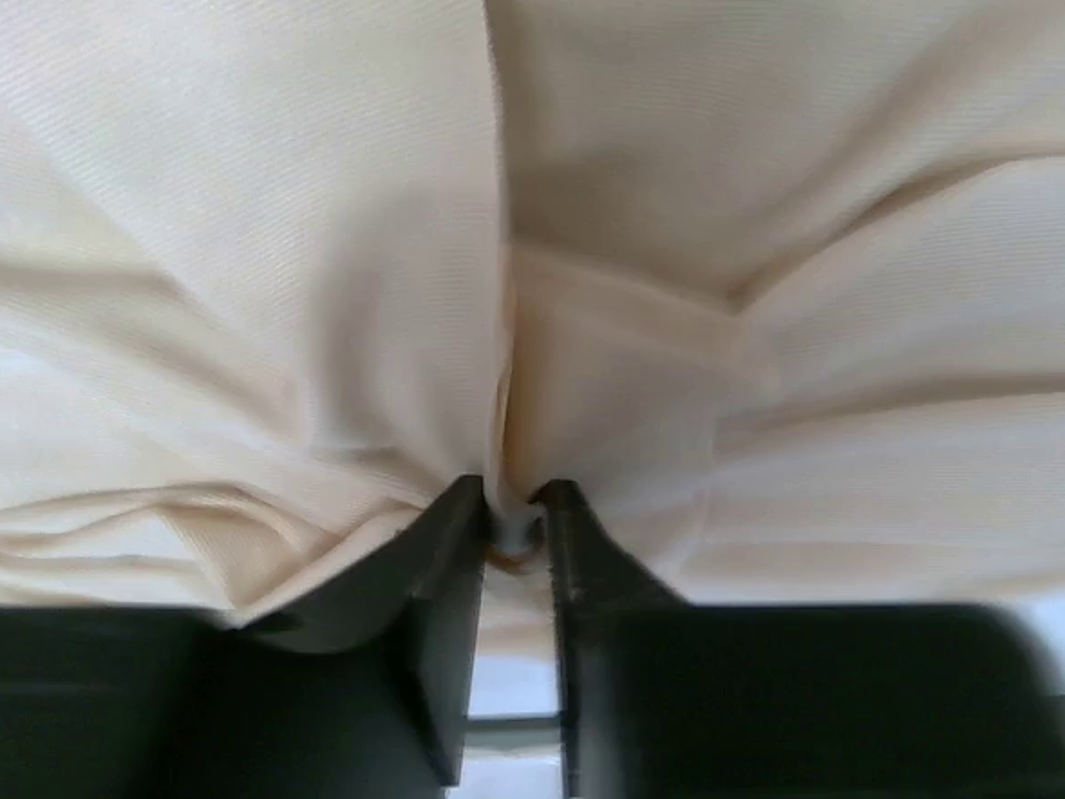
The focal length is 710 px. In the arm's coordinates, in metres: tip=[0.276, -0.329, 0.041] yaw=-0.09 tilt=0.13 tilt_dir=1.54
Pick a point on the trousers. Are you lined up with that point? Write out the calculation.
Trousers: at (512, 517)
Where the gripper would land: (516, 456)
Error right in the image ≈ 0.000 m
Error up in the image ≈ -0.008 m
Image right, in the arm's axes = (cos(yaw), sin(yaw)) = (cos(-0.09), sin(-0.09)) = (0.996, -0.090)
Image up, in the arm's axes = (-sin(yaw), cos(yaw)) = (0.090, 0.996)
Move = error right × image right + error up × image up = 0.000 × (0.996, -0.090) + (-0.008) × (0.090, 0.996) = (-0.001, -0.008) m
Target = tip + move = (0.276, -0.329) + (-0.001, -0.008) = (0.275, -0.337) m
Distance to move = √((-0.001)² + (-0.008)²) = 0.008 m
Lined up (within 0.02 m)? 0.008 < 0.02, so yes
